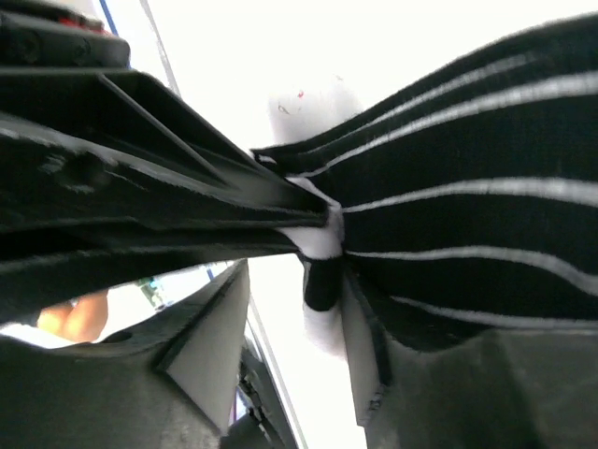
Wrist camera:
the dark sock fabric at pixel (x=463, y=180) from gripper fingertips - 3 inches
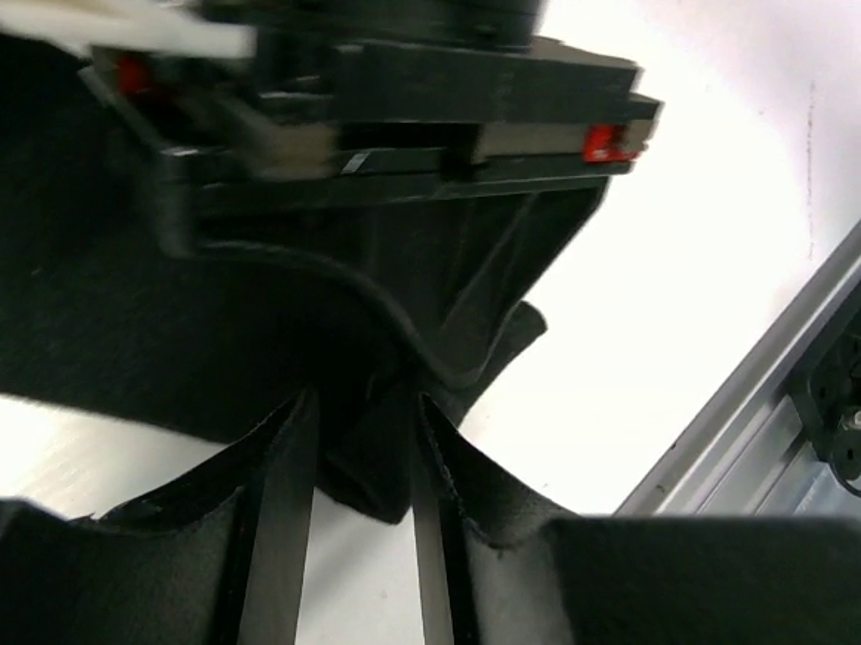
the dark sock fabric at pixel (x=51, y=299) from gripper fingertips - 3 inches
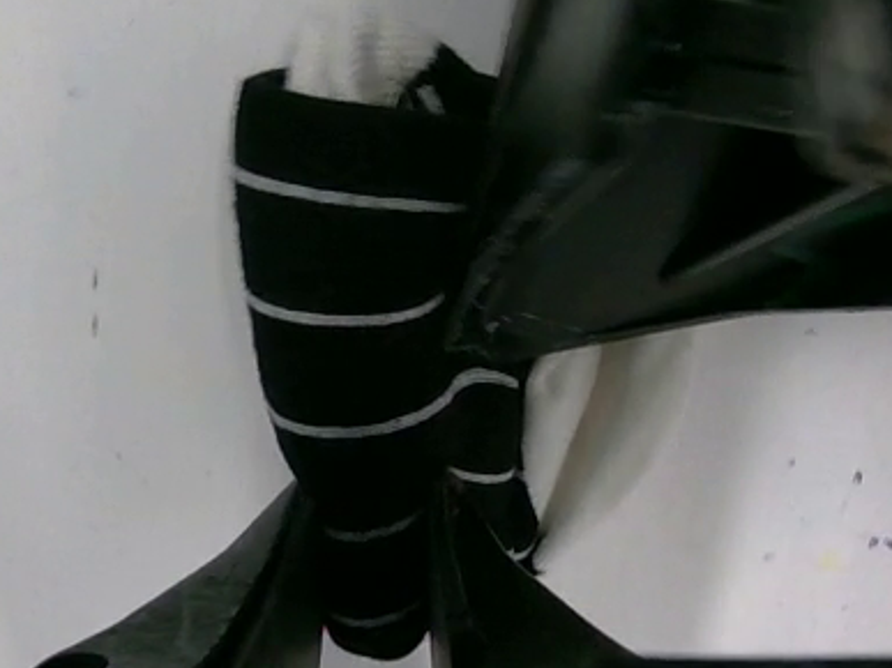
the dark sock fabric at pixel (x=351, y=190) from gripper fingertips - 2 inches
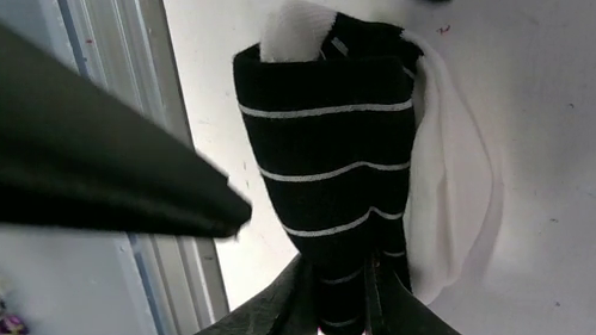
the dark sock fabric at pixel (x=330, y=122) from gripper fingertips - 2 inches
